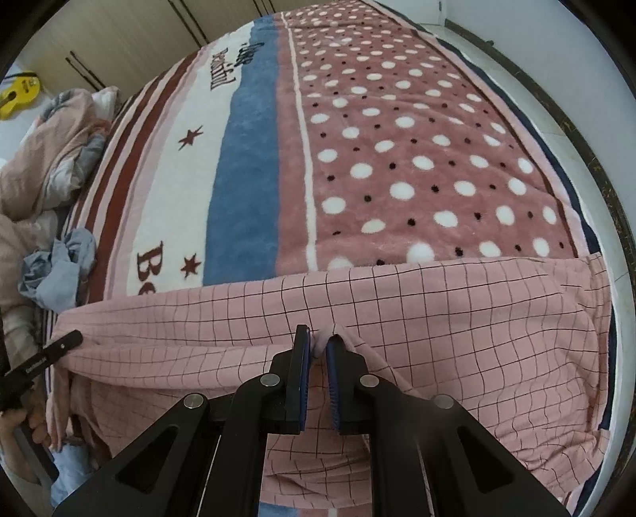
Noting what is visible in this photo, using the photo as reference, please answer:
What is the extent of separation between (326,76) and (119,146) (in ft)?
1.797

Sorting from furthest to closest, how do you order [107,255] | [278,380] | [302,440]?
[107,255] > [302,440] > [278,380]

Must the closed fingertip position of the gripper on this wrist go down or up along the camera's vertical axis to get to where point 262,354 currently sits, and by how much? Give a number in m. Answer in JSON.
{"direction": "down", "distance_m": 0.021}

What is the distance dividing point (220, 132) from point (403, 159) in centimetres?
24.5

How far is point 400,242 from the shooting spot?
173 millimetres

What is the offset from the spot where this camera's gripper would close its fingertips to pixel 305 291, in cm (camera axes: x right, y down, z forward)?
(-0.6, -2.2, 3.9)

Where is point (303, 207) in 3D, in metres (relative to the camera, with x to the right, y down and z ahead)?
(-0.007, -0.055, 0.210)

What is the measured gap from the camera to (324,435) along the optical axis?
12.5 centimetres

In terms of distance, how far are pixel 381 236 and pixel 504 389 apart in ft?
0.481

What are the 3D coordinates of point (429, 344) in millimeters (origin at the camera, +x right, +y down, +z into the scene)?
(78, 49, 144)

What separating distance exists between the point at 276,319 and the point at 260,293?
0.073 feet

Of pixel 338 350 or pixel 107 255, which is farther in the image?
pixel 107 255

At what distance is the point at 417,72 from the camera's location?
230mm

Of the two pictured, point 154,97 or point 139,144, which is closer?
point 139,144

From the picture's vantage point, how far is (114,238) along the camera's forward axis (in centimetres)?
29.5

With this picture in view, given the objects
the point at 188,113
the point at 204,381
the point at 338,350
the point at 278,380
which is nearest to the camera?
the point at 278,380

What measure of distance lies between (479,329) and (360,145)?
0.193 meters

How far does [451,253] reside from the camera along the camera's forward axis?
0.159 metres

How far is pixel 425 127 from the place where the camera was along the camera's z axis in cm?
20.0

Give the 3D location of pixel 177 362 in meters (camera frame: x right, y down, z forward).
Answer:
(-0.113, 0.077, 0.172)

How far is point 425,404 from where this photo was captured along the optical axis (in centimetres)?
6.4

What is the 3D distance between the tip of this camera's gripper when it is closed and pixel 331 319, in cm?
3.7

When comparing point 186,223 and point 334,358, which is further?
point 186,223

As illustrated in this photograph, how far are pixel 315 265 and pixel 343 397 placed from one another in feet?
0.405

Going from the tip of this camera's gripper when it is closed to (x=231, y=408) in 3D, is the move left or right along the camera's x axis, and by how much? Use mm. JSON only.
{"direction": "left", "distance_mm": 26}

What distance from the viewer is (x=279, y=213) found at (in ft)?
0.702

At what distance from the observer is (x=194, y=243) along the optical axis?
0.766 feet
